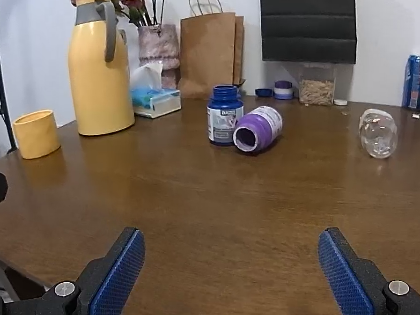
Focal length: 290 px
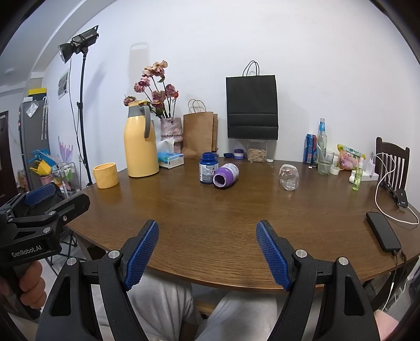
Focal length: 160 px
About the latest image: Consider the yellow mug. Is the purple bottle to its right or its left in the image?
right
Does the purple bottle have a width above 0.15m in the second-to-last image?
nope
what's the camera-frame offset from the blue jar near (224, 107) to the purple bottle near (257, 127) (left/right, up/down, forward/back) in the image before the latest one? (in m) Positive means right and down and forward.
[+0.053, +0.039, -0.036]
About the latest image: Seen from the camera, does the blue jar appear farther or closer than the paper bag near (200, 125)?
closer
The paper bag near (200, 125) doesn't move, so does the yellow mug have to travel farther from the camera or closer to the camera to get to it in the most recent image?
farther
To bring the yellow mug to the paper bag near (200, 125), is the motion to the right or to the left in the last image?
right
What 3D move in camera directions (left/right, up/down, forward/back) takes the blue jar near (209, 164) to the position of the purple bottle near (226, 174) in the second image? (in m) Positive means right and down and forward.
[+0.051, +0.034, -0.037]
